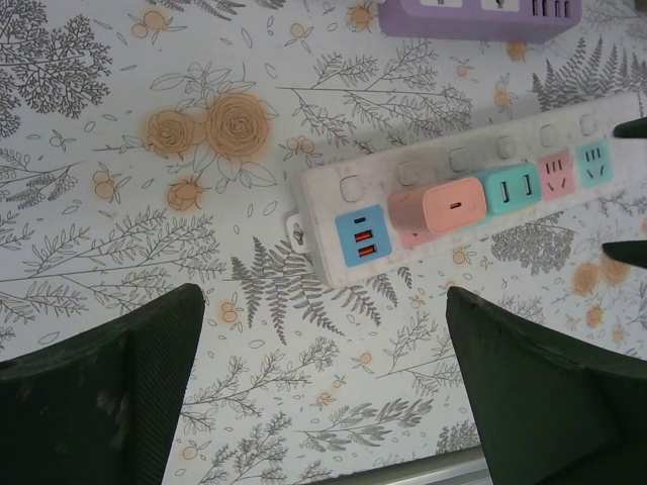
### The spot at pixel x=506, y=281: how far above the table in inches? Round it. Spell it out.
Zero inches.

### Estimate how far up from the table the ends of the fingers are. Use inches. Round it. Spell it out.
Five inches.

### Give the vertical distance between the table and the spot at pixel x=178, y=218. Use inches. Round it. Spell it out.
Zero inches.

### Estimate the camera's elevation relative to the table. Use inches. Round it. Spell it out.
Ten inches.

